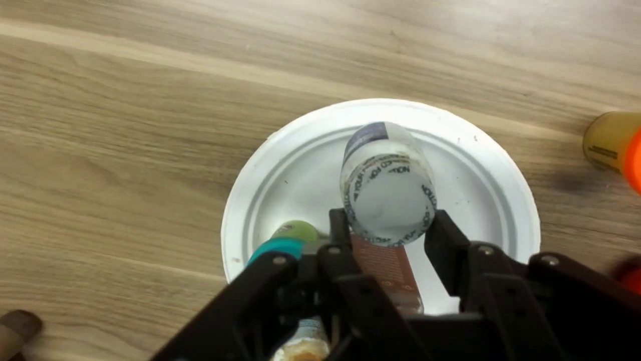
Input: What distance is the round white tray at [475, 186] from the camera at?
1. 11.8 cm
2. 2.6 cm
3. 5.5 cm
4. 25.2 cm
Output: 4
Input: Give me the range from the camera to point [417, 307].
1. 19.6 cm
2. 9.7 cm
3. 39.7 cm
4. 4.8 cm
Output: 1
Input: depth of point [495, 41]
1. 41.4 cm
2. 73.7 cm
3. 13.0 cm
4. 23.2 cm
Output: 4
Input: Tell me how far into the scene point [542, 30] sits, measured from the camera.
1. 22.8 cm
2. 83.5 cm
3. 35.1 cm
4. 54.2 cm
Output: 1
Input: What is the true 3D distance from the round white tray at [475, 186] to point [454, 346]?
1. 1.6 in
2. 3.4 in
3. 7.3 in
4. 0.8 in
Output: 3
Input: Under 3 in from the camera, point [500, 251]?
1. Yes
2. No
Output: 2
